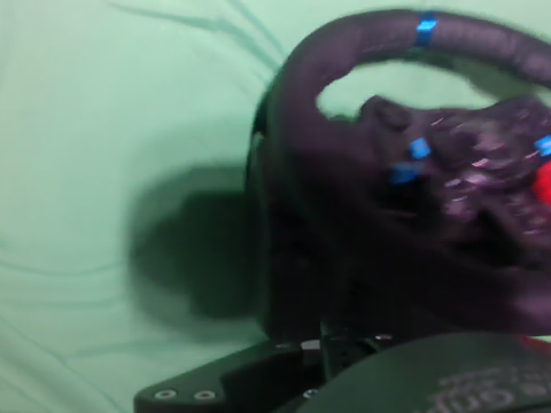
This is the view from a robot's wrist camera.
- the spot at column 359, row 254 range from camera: 0.26 m
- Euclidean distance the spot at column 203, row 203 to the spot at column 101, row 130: 0.11 m
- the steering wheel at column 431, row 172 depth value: 0.32 m
